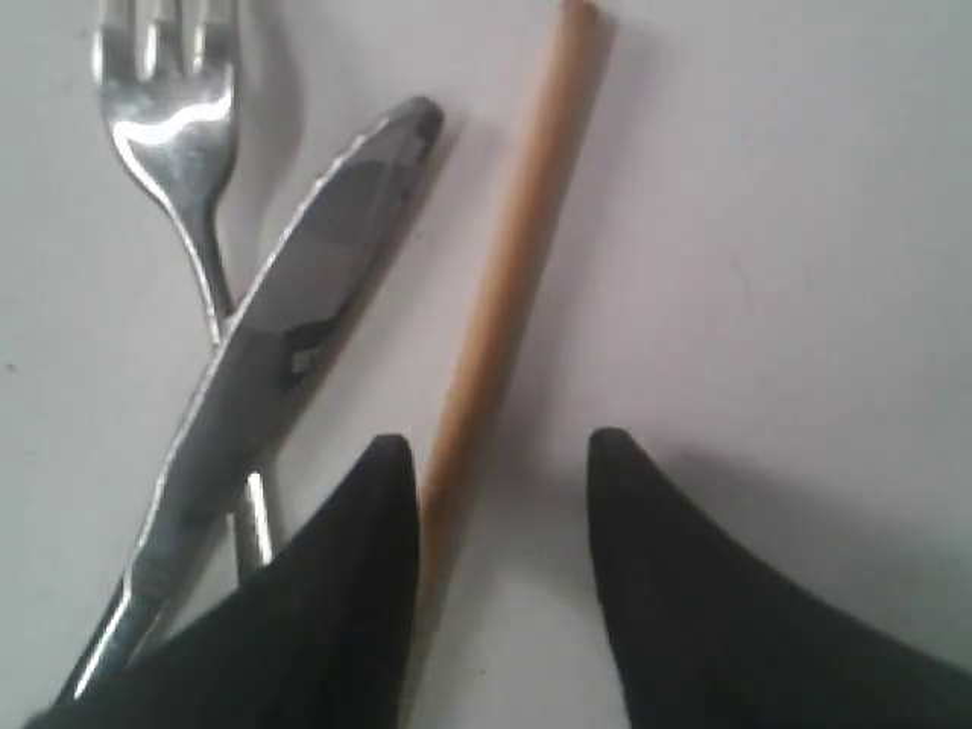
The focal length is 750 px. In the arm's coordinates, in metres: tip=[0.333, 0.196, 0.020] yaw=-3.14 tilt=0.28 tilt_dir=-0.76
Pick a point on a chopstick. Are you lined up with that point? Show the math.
Chopstick: pixel (511, 257)
Spot straight below the gripper: (497, 493)
Gap right in the image ~ 0.000 m
Gap up in the image ~ 0.042 m
Image right, in the arm's axes = (cos(yaw), sin(yaw)) = (cos(-3.14), sin(-3.14)) = (-1.000, -0.002)
Image up, in the arm's axes = (-sin(yaw), cos(yaw)) = (0.002, -1.000)
Move = gap right * image right + gap up * image up = 0.000 * (-1.000, -0.002) + 0.042 * (0.002, -1.000) = (0.000, -0.042) m
New position = tip + move = (0.333, 0.196) + (0.000, -0.042) = (0.333, 0.154) m
Length of the move = sqrt(0.000**2 + (-0.042)**2) = 0.042 m
Lined up (within 0.02 m)? 0.042 >= 0.02, so no
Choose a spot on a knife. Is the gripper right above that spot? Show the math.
Knife: pixel (287, 325)
Spot straight below the gripper: (497, 493)
Gap right in the image ~ -0.039 m
Gap up in the image ~ 0.029 m
Image right, in the arm's axes = (cos(yaw), sin(yaw)) = (cos(-3.14), sin(-3.14)) = (-1.000, -0.002)
Image up, in the arm's axes = (-sin(yaw), cos(yaw)) = (0.002, -1.000)
Move = gap right * image right + gap up * image up = -0.039 * (-1.000, -0.002) + 0.029 * (0.002, -1.000) = (0.039, -0.029) m
New position = tip + move = (0.333, 0.196) + (0.039, -0.029) = (0.372, 0.167) m
Length of the move = sqrt(0.039**2 + (-0.029)**2) = 0.049 m
Lined up (within 0.02 m)? 0.049 >= 0.02, so no
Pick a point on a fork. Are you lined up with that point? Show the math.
Fork: pixel (164, 131)
Spot straight below the gripper: (497, 493)
Gap right in the image ~ -0.064 m
Gap up in the image ~ 0.063 m
Image right, in the arm's axes = (cos(yaw), sin(yaw)) = (cos(-3.14), sin(-3.14)) = (-1.000, -0.002)
Image up, in the arm's axes = (-sin(yaw), cos(yaw)) = (0.002, -1.000)
Move = gap right * image right + gap up * image up = -0.064 * (-1.000, -0.002) + 0.063 * (0.002, -1.000) = (0.064, -0.063) m
New position = tip + move = (0.333, 0.196) + (0.064, -0.063) = (0.397, 0.133) m
Length of the move = sqrt(0.064**2 + (-0.063)**2) = 0.090 m
Lined up (within 0.02 m)? 0.090 >= 0.02, so no
